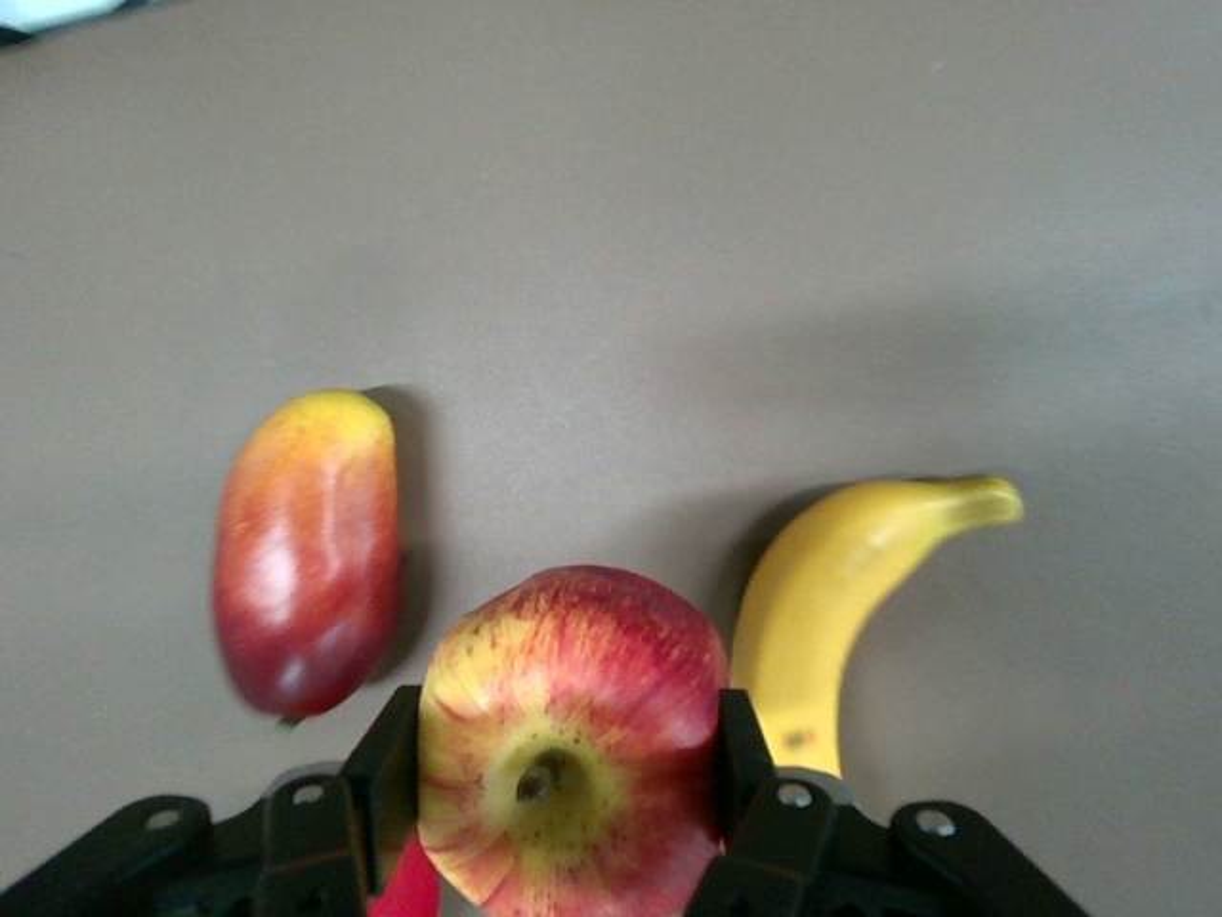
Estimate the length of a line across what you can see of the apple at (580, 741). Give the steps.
Physical span ≈ 5.5 cm
Opposite edges: (421, 741), (715, 741)
Span in pixels = 715 − 421 = 294 px
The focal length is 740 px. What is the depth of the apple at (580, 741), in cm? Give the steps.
Depth = focal length × physical span / span in pixels = 740 × 5.5 / 294 = 13.8 cm
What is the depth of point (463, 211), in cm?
28.5
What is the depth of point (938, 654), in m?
0.28
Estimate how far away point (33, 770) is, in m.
0.33
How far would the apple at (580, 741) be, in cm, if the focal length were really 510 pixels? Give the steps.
Depth = focal length × physical span / span in pixels = 510 × 5.5 / 294 = 9.5 cm
